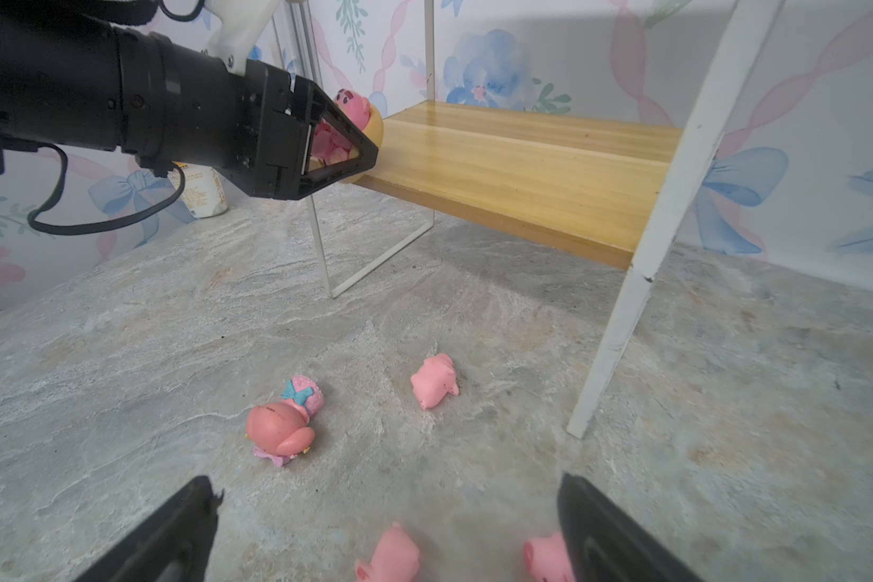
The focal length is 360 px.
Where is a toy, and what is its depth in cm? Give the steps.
Pixel: (434, 382)
Edges: (413, 389), (455, 372)
Size in the image = √((455 - 413)² + (389 - 372)²) = 45 px
Physical size ≈ 3.8 cm
Depth = focal length · physical size / size in the image = 360 · 3.8 / 45 = 30.4 cm
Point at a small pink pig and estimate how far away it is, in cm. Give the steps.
Pixel: (385, 578)
Edges: (355, 566), (419, 566)
Size in the image = 419 - 355 = 64 px
Physical size ≈ 3.7 cm
Depth = focal length · physical size / size in the image = 360 · 3.7 / 64 = 20.8 cm
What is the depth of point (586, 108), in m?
0.479
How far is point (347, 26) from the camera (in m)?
0.657
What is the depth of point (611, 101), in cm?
45.8
